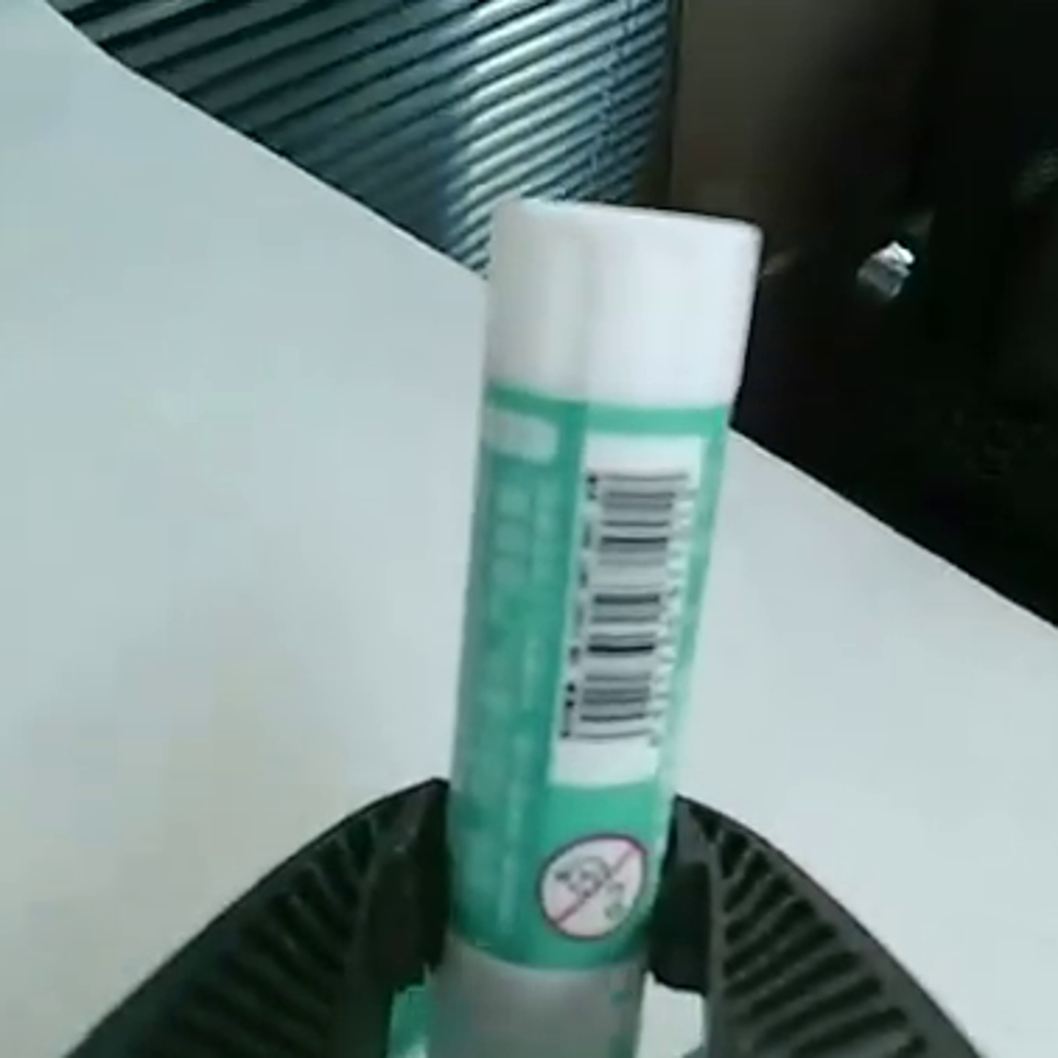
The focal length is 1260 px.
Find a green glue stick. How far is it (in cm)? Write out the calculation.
Position in the image: (608, 522)
Opposite edges: (460, 672), (683, 698)
Span in the image = sqrt((683 - 460)^2 + (698 - 672)^2) = 225 px
Physical span: about 2.1 cm
Distance = focal length * physical span / span in the image = 1260 * 2.1 / 225 = 11.8 cm
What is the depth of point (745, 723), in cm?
36.4
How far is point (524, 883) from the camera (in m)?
0.12
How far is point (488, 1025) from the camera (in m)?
0.13
